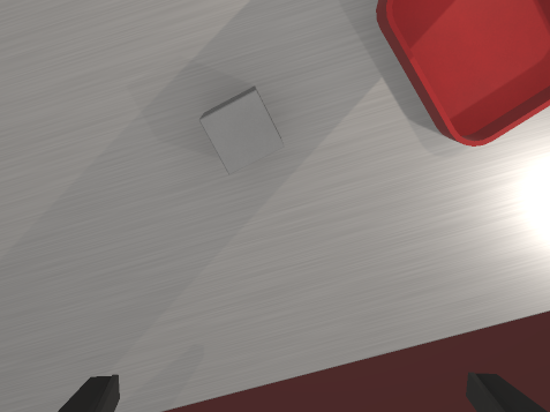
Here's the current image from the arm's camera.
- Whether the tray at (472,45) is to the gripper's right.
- Yep.
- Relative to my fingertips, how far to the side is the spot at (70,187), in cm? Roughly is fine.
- 11 cm left.
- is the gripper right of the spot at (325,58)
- Nope.
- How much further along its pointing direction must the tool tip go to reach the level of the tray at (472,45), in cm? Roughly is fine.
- 16 cm.
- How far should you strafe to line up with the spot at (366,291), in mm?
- 60 mm right.
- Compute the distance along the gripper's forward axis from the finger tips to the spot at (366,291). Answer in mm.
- 170 mm.
